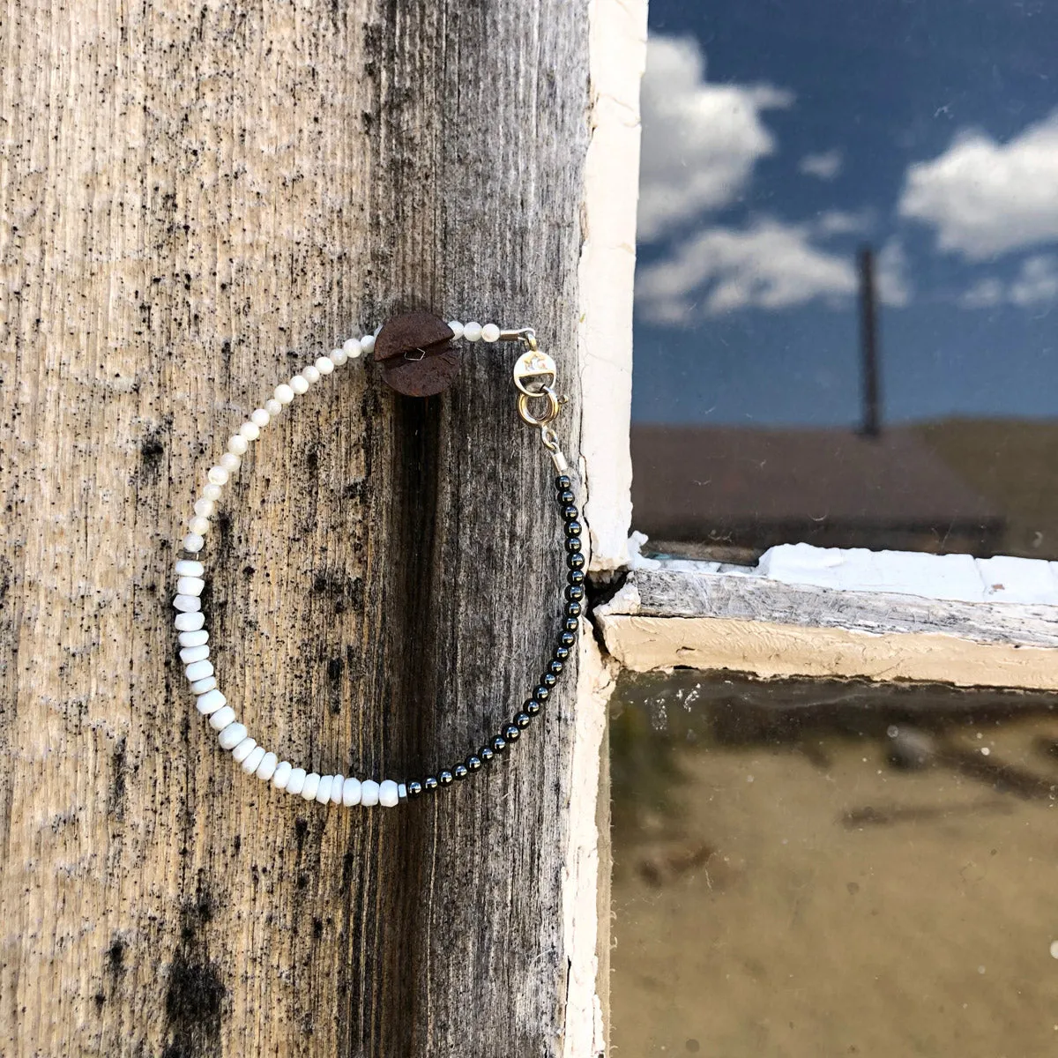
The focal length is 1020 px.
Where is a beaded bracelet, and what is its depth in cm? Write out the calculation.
Pixel: (194, 587)
Opposite edges: (249, 773), (532, 333)
Span in the image = sqrt((532 - 249)^2 + (773 - 333)^2) = 523 px
Physical span: about 6.5 cm
Depth = focal length * physical span / span in the image = 1020 * 6.5 / 523 = 12.7 cm
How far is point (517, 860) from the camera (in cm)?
13.4
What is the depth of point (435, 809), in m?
0.133
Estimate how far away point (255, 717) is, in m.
0.129
